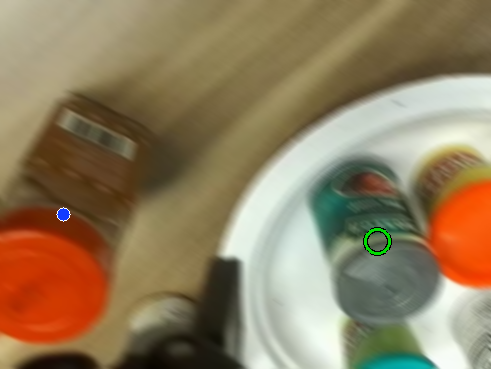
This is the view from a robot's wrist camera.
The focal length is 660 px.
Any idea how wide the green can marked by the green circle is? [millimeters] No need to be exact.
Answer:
Best guess: 41 millimeters.
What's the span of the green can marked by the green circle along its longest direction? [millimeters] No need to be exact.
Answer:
75 millimeters.
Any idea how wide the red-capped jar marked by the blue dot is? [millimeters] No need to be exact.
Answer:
Approximately 42 millimeters.
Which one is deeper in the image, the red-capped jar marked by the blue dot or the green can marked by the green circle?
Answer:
The green can is deeper.
